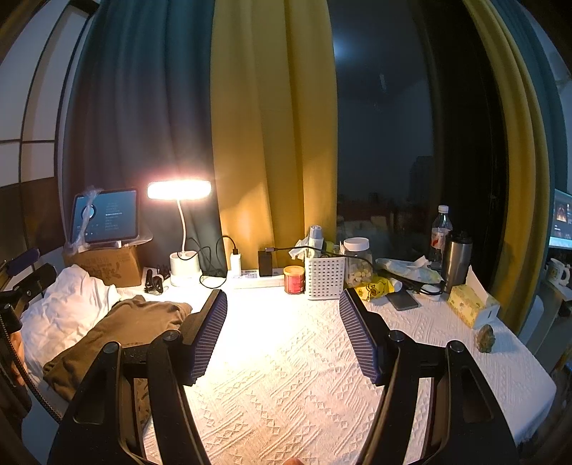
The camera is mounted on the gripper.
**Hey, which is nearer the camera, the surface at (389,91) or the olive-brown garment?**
The olive-brown garment.

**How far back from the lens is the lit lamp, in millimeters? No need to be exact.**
621 mm.

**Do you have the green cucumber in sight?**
No.

